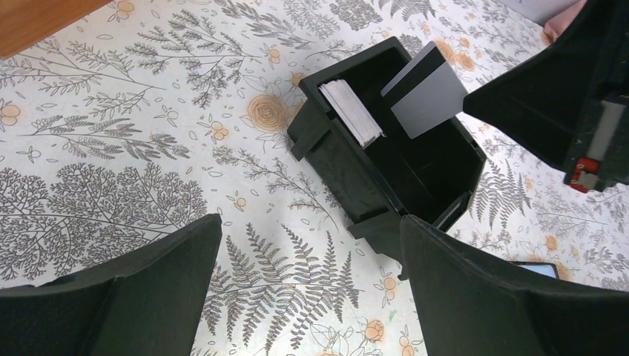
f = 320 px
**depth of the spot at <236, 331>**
Roughly 0.24 m.

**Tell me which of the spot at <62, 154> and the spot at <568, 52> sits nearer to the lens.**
The spot at <568, 52>.

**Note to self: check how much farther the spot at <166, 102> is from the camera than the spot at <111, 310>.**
Roughly 0.20 m.

